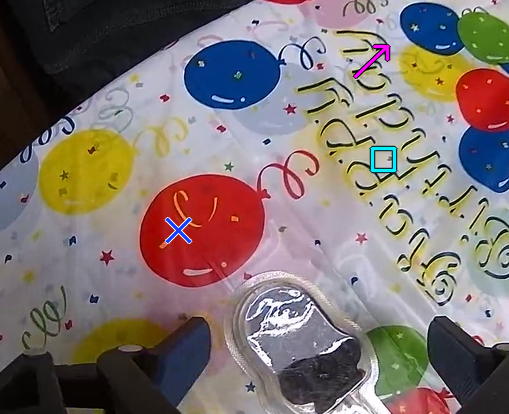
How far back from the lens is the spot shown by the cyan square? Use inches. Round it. Roughly 8 in
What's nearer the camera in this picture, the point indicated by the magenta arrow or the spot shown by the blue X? The spot shown by the blue X
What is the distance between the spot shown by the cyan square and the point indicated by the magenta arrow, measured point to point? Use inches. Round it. Roughly 3 in
